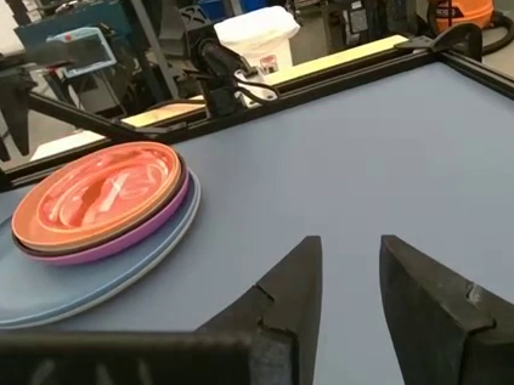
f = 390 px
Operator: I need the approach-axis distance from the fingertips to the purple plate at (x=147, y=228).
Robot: Roughly 254 mm ahead of the tips.
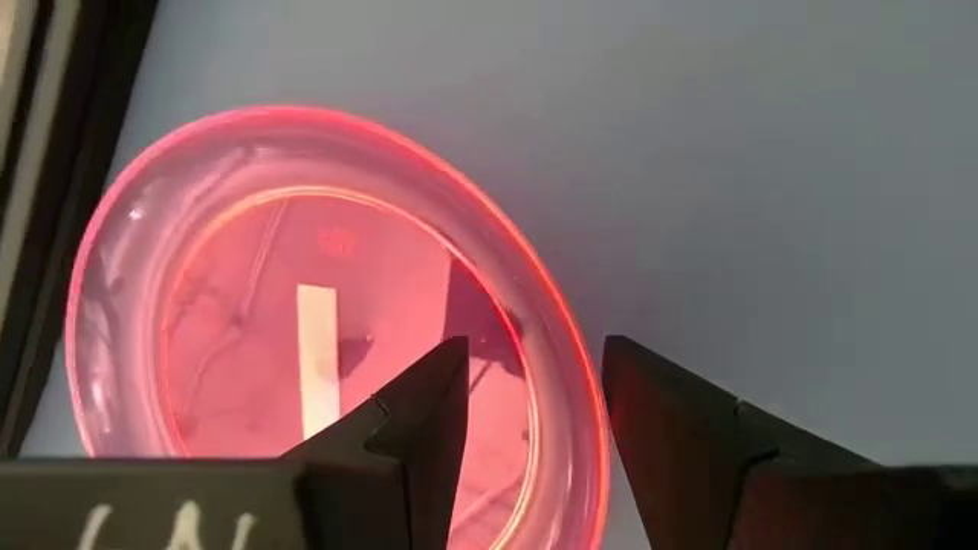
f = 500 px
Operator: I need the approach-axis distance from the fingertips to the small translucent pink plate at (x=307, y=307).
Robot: Roughly 20 mm ahead of the tips.
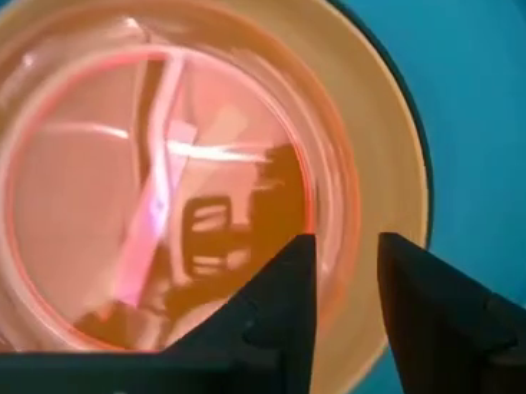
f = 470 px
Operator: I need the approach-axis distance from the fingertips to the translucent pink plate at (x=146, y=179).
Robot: Roughly 68 mm ahead of the tips.
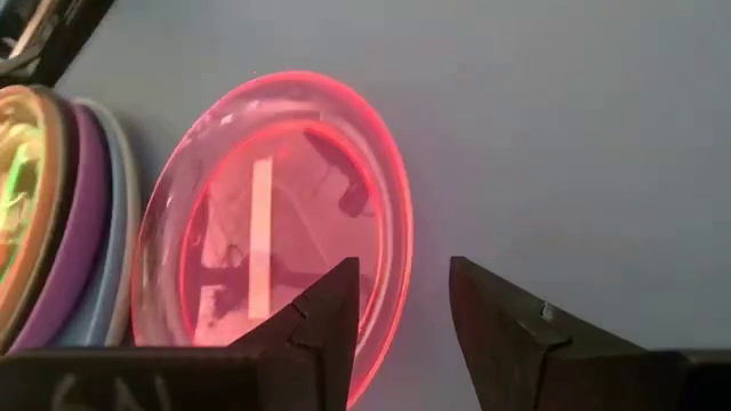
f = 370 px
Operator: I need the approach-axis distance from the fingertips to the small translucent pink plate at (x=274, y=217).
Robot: Roughly 50 mm ahead of the tips.
